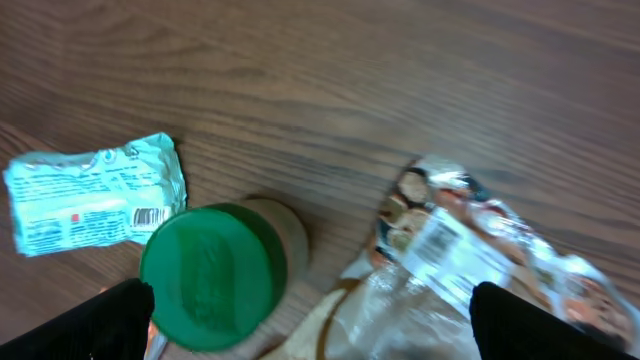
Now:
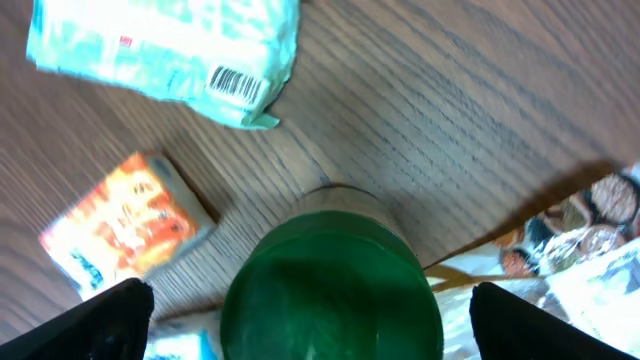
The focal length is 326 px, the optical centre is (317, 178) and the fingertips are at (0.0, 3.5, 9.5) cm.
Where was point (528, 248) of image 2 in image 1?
[380, 244]
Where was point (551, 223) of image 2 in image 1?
[387, 220]
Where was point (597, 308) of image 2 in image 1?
[432, 268]
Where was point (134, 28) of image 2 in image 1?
[78, 207]
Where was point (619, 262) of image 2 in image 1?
[432, 229]
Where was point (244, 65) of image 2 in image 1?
[150, 203]
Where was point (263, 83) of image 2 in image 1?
[166, 209]
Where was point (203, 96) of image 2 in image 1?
[132, 233]
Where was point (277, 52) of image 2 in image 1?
[168, 186]
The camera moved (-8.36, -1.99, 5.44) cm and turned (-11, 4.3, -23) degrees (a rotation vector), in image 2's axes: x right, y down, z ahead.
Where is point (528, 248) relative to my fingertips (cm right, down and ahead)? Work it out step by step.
Match in image 1: (380, 244)
Lens distortion: small
Without the rotation = (380, 244) rotated by (11, -4.3, 23) degrees = (337, 196)
Parallax in x = 337 - 528 = -191 px
Pixels from centre = 337 - 317 = 20 px
Depth = (focal length × move right - pixels from centre × move ahead) / parallax = (326 × (-8.36) - 20 × 5.44) / (-191) = (-2725.36 - 108.8) / (-191) = -2834.16 / (-191) = 14.8 cm
Right of the camera ≈ 9.7 cm
Down from the camera ≈ 3.2 cm
Offset = (right, down, depth) - fingertips = (9.7, 3.2, 14.8) - (0.0, 3.5, 9.5) = (9.7, -0.3, 5.3) cm
Between the fingers? no
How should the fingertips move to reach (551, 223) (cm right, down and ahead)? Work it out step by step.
Match in image 1: (387, 220)
Lens distortion: small
Without the rotation = (387, 220) rotated by (11, -4.3, 23) degrees = (352, 177)
Parallax in x = 352 - 551 = -199 px
Pixels from centre = 352 - 317 = 35 px
Depth = (focal length × move right - pixels from centre × move ahead) / parallax = (326 × (-8.36) - 35 × 5.44) / (-199) = (-2725.36 - 190.4) / (-199) = -2915.76 / (-199) = 14.7 cm
Right of the camera ≈ 10.7 cm
Down from the camera ≈ 2.1 cm
Offset = (right, down, depth) - fingertips = (10.7, 2.1, 14.7) - (0.0, 3.5, 9.5) = (10.7, -1.4, 5.2) cm
Between the fingers? no
